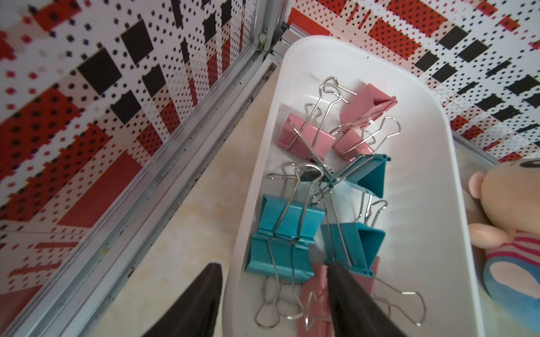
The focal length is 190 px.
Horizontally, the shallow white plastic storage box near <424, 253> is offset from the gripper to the right.
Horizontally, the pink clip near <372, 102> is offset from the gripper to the right.
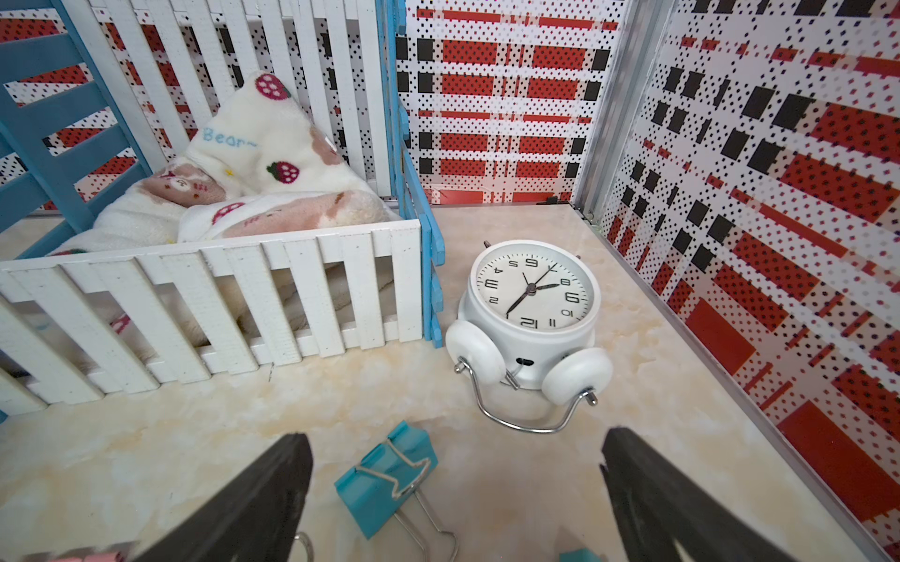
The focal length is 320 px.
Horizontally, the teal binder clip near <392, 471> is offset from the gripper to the left.
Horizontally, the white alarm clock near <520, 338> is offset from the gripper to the right.
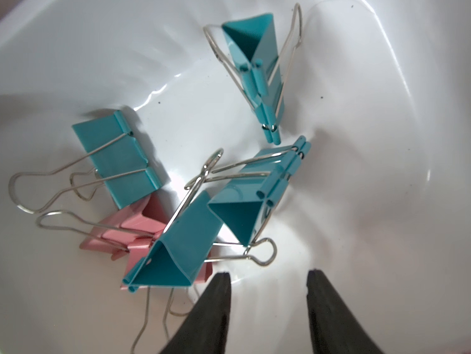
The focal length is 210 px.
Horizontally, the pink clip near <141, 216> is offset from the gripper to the left.
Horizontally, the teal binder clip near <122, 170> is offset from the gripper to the left.
